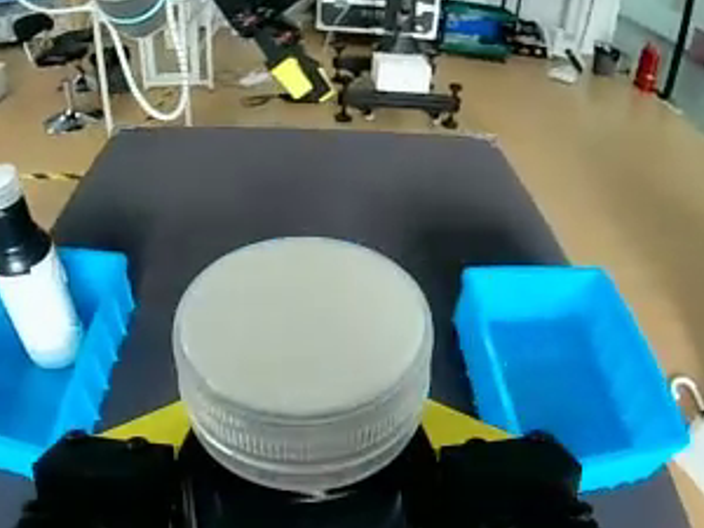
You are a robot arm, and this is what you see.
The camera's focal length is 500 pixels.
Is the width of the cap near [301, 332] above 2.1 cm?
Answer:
yes
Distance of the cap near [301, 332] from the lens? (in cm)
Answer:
7.9 cm
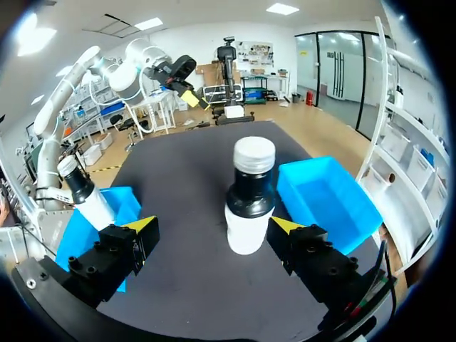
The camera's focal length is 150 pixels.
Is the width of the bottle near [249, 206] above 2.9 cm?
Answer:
yes
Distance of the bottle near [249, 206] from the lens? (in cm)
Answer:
15.9 cm
